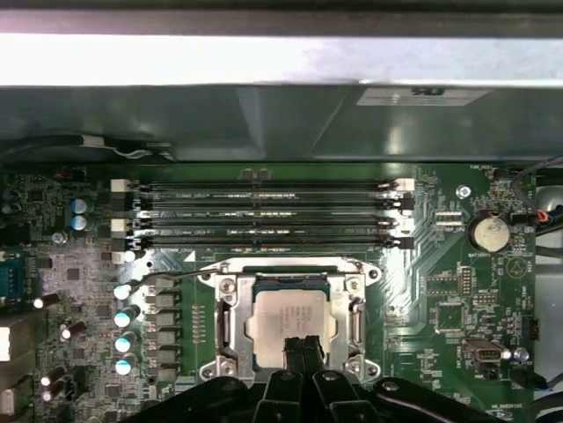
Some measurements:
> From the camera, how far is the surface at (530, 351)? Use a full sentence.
The depth of the surface at (530, 351) is 20.3 cm.
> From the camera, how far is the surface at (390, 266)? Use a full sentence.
The depth of the surface at (390, 266) is 20.1 cm.
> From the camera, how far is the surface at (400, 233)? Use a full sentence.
The depth of the surface at (400, 233) is 18.6 cm.
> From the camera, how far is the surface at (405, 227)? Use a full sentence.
The depth of the surface at (405, 227) is 18.3 cm.
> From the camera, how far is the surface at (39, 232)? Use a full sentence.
The depth of the surface at (39, 232) is 19.6 cm.
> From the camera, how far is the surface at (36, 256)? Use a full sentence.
The depth of the surface at (36, 256) is 19.6 cm.
